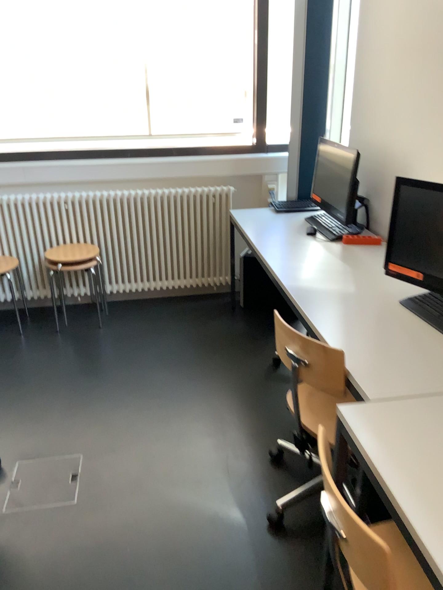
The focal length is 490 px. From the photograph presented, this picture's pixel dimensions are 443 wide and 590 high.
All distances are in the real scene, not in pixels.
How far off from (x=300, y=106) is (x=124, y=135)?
4.05 ft

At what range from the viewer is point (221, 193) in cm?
353

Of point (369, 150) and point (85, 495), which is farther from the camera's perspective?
point (369, 150)

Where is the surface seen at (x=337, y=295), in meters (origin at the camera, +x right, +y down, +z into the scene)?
(0.47, 0.03, 2.00)

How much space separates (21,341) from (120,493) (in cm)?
157

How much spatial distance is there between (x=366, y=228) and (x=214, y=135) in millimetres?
1412

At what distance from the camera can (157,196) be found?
11.3 feet

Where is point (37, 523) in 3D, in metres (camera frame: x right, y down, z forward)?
(-0.69, 0.89, 1.86)

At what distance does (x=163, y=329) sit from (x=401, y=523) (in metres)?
2.41

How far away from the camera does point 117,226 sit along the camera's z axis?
3504 millimetres

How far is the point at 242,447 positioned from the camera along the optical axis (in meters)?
2.23

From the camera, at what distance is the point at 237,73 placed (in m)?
3.49

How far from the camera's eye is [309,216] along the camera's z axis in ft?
9.94

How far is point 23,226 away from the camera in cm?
338

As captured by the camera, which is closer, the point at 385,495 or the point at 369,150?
the point at 385,495

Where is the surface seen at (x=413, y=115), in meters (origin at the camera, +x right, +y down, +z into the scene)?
(0.89, -0.80, 2.28)

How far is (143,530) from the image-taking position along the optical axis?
1.82 metres

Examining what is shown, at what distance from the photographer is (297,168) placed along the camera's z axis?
3301 millimetres

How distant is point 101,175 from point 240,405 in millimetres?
1869

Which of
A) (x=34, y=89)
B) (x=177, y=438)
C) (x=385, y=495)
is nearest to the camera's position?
(x=385, y=495)

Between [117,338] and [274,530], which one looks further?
[117,338]

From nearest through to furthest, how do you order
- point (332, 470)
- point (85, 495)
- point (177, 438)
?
point (332, 470) < point (85, 495) < point (177, 438)

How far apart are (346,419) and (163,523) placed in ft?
3.16
